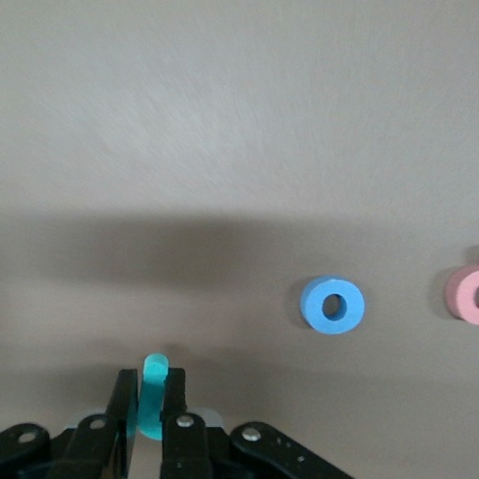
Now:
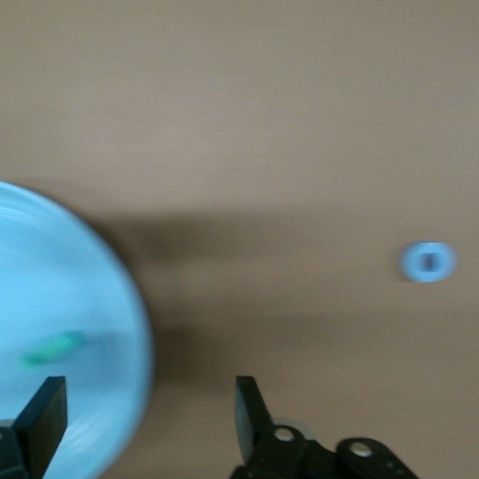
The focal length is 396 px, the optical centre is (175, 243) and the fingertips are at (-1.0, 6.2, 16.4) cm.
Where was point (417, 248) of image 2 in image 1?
[324, 285]
